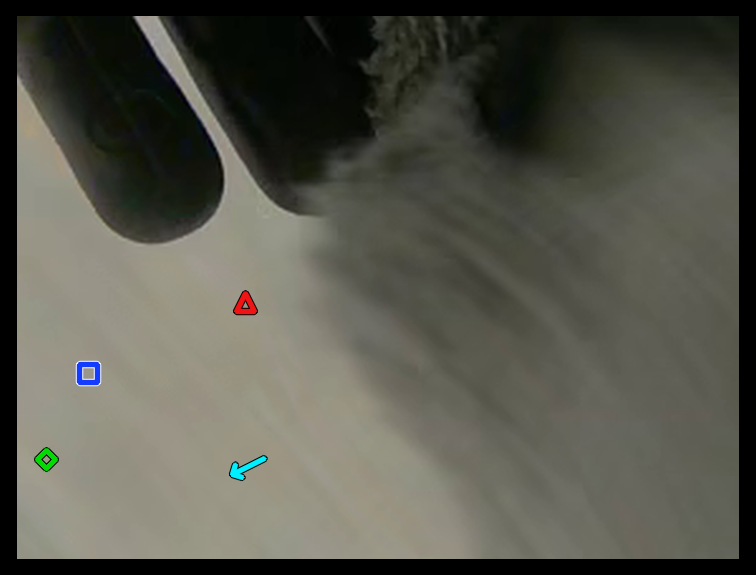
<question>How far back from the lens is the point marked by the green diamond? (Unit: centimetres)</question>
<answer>54.0</answer>
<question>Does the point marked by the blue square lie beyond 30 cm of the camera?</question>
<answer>Yes.</answer>
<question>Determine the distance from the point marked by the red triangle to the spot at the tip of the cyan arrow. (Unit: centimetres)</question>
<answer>9.5</answer>
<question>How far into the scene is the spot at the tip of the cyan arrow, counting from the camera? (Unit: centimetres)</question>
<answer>55.2</answer>
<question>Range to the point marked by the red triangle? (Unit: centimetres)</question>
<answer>54.0</answer>
